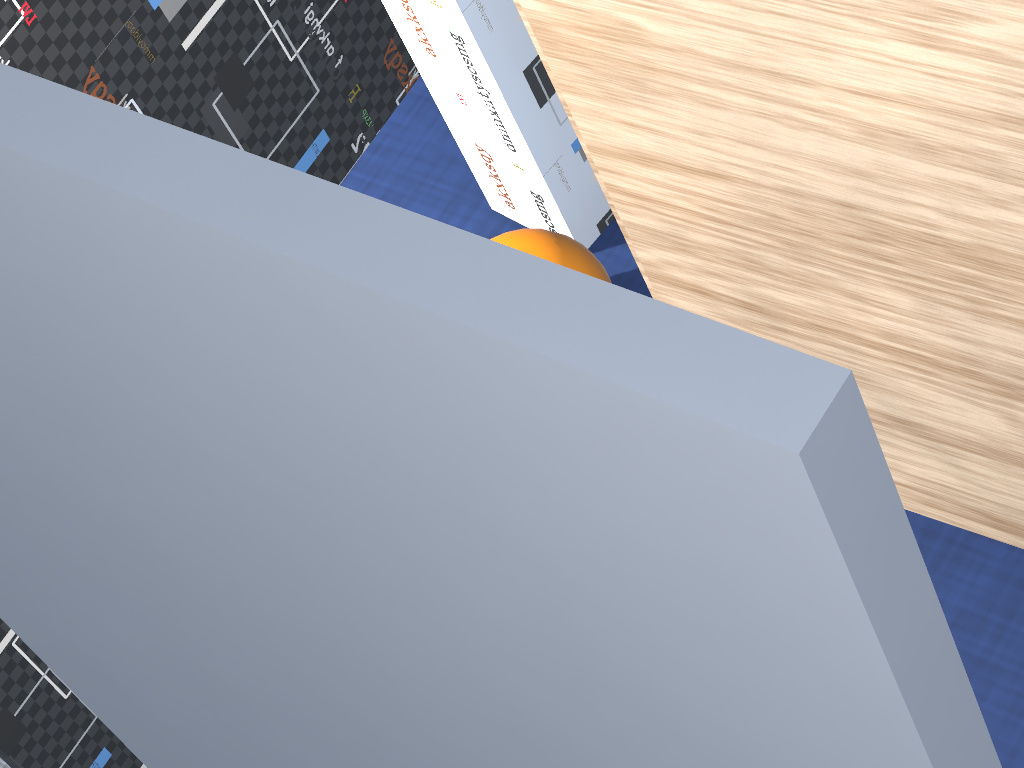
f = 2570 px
From this vantage point, how far off is point 577,758 (centimeters)? Leave out the unit.
Answer: 76.1
At what distance from the camera does point 929,513 appear (centimeters)? Leave out the unit.
Answer: 101.2
Estimate depth: point 453,61. I need it in centimeters. Leave out the unit.
Answer: 106.4
Judge whether point 911,477 lies more than 160 centimeters away from the camera.
Answer: No.
Determine whether point 961,103 is positioned farther from the camera than point 546,93.
Answer: No.
How far apart, point to point, are point 546,93 and point 929,513 (centimeters)? Leave out the unit.
Answer: 23.8
